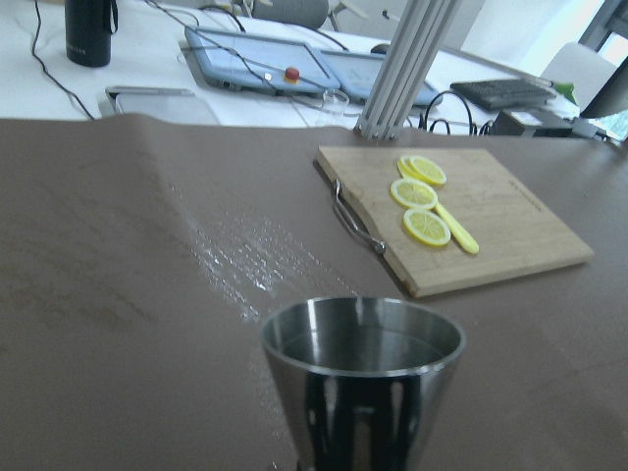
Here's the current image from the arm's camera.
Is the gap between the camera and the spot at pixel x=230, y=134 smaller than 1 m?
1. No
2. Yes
2. Yes
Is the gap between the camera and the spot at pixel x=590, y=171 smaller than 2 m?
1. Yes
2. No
1. Yes
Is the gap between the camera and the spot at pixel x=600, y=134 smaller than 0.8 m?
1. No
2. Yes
1. No
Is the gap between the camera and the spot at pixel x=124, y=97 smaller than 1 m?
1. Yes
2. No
1. Yes
